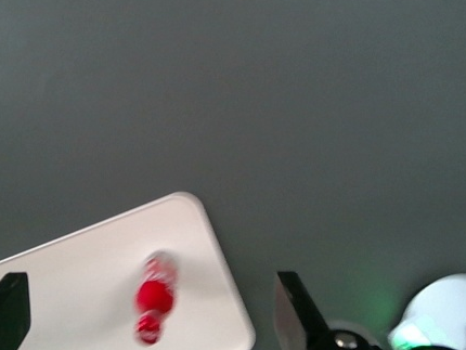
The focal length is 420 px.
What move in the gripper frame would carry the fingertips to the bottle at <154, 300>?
1.6 cm to the left, 19.6 cm down and 33.9 cm forward.
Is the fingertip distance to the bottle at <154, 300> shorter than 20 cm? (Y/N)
N.
